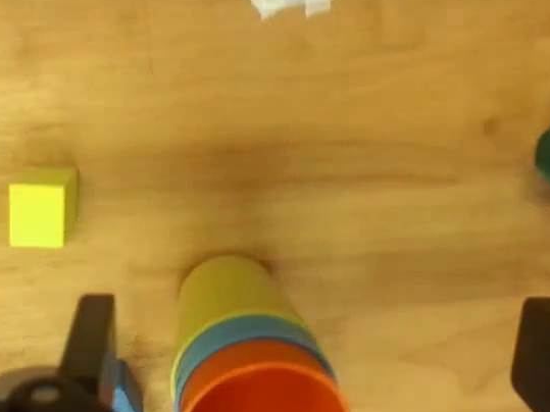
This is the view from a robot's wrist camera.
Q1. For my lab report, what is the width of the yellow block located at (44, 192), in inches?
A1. 1.3 in

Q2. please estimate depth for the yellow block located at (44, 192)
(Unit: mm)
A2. 377 mm

